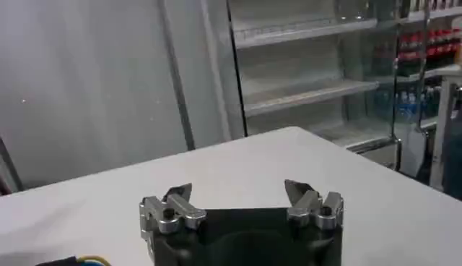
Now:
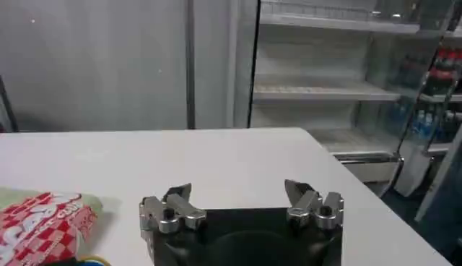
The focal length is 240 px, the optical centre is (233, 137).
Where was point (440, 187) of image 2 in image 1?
[443, 157]
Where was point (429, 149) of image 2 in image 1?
[421, 126]
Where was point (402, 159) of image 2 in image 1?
[399, 140]
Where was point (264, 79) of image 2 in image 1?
[252, 97]
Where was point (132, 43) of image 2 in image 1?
[124, 93]
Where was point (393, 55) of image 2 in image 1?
[363, 49]
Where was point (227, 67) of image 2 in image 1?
[215, 95]
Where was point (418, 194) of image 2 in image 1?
[424, 170]
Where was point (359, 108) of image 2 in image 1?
[347, 103]
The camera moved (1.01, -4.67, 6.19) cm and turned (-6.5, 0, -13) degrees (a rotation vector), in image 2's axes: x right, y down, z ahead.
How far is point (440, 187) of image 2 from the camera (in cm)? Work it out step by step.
Match in image 1: (443, 157)
Lens distortion: small
With the camera's turn undone = (443, 157) rotated by (6.5, 0, 13) degrees = (433, 176)
Parallax in y = 176 - 187 = -11 px
Pixels from centre = 176 - 137 = 39 px
Depth = (focal length × move down - pixels from centre × move ahead) / parallax = (240 × (-4.67) - 39 × 6.19) / (-11) = (-1120.8 - 241.41) / (-11) = -1362.21 / (-11) = 123.8 cm
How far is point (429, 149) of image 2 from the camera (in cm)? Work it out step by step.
Match in image 1: (421, 126)
Lens distortion: small
With the camera's turn undone = (421, 126) rotated by (6.5, 0, 13) degrees = (422, 142)
Parallax in x = 422 - 429 = -7 px, too small to triangulate
Depth by eye ≈ 146.8 cm
